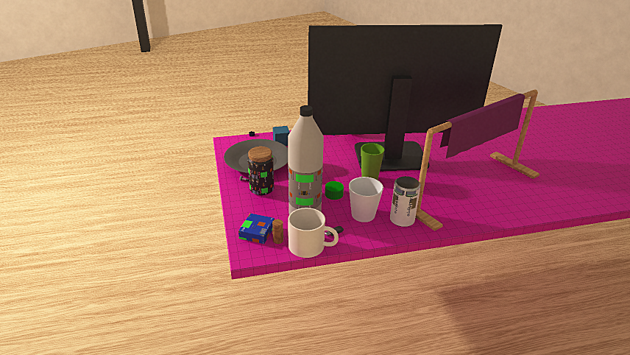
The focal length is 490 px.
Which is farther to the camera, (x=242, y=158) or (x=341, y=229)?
(x=242, y=158)

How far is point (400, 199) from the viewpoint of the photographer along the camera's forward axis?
1.233m

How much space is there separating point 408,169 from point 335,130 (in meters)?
0.255

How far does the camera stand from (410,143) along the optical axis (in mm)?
1636

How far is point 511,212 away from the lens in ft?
4.409

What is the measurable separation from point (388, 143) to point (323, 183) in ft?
0.816

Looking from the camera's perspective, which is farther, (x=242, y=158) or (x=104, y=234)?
(x=104, y=234)

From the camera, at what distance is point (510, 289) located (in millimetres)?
1954

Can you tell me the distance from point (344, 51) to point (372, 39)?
3.39 inches

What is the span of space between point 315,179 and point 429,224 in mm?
326

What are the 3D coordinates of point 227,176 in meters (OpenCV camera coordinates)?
(-0.265, -0.003, 1.465)

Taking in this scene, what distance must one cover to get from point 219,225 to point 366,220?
1122 millimetres

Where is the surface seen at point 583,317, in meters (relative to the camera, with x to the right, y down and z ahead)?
(1.012, 0.529, 1.839)

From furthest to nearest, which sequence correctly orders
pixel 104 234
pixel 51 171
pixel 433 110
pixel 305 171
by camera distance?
pixel 51 171 → pixel 104 234 → pixel 433 110 → pixel 305 171

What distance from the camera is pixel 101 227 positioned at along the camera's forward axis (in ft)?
7.275

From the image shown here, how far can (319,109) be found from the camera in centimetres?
146.0

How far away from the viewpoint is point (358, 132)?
1515 mm

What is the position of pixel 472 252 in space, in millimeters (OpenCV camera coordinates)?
(691, 327, 2132)

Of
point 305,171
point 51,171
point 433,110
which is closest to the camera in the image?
point 305,171

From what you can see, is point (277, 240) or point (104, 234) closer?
point (277, 240)

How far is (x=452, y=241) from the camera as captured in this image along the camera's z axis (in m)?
1.260

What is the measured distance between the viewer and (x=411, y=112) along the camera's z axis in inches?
58.70

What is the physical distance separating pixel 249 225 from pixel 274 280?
792 mm
